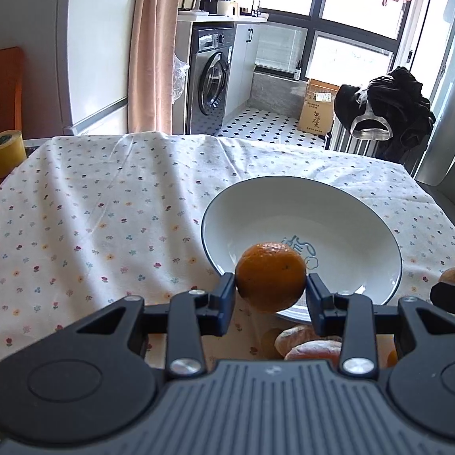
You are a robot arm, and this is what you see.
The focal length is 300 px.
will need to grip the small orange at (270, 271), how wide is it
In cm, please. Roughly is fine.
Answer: I'd put it at 3 centimetres.
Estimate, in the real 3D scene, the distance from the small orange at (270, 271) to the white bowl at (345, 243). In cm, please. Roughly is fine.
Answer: Somewhere around 22 centimetres.
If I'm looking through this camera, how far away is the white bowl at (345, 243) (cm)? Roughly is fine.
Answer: I'd estimate 34 centimetres.
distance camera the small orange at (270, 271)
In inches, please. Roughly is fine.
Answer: The small orange at (270, 271) sits about 5 inches away.
